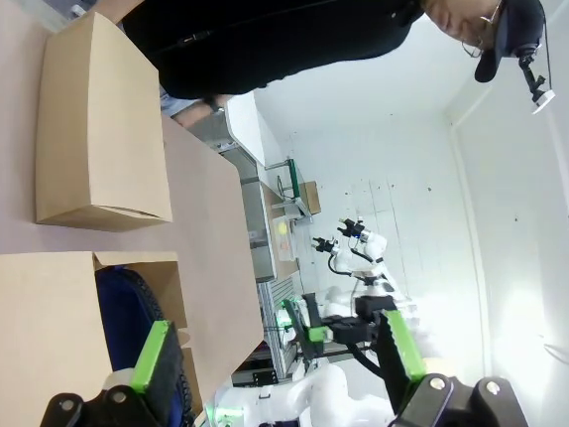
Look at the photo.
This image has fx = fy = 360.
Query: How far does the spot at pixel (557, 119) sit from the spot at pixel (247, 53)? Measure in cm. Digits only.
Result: 203
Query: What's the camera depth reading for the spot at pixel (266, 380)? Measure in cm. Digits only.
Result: 201
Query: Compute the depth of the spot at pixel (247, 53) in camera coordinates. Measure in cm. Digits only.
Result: 65
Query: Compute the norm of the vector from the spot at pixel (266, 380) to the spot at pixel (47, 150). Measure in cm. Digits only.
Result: 200
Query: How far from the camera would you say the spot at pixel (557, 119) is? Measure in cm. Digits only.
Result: 168
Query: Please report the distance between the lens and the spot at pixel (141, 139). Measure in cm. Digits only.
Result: 42
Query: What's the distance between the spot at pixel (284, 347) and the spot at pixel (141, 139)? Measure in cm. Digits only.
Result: 186
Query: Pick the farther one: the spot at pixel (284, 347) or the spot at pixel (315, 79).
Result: spot at pixel (315, 79)
